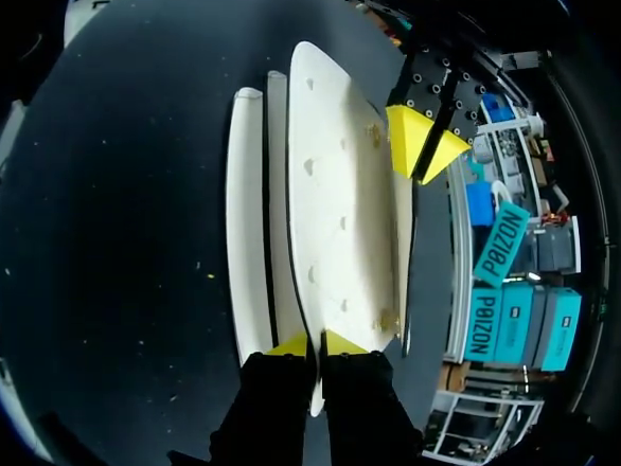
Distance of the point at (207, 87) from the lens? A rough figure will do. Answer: The camera is 12 cm from the point at (207, 87).
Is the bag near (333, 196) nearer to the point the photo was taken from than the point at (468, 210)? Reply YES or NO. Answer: YES
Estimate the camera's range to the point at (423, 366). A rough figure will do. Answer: The camera is 33 cm from the point at (423, 366).
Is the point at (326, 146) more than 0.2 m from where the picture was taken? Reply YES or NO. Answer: NO
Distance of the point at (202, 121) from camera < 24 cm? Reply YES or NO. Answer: YES
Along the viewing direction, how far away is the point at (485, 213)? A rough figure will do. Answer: That's 74 cm.
